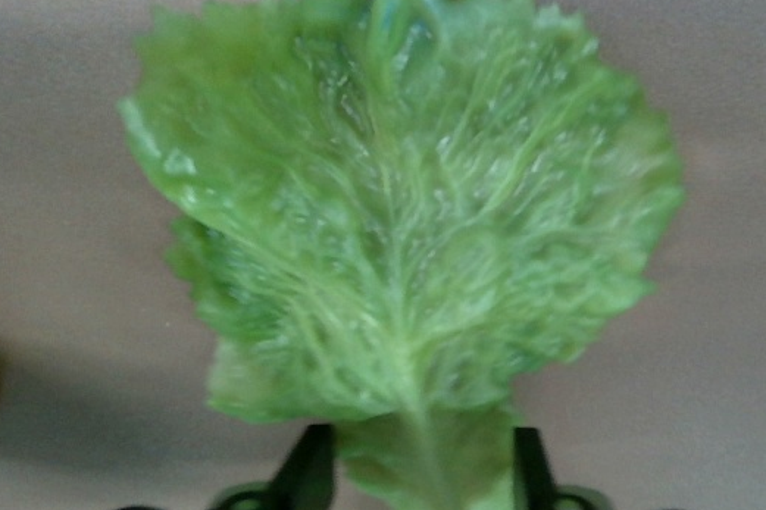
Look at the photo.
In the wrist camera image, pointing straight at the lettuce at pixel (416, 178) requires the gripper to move up.
